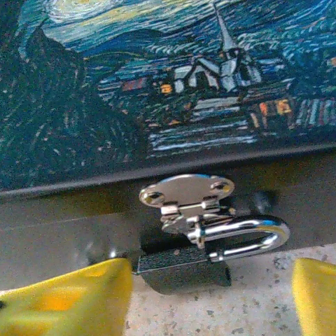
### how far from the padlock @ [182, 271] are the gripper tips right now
The padlock @ [182, 271] is 15 mm away.

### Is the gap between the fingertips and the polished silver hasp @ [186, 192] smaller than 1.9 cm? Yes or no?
No.

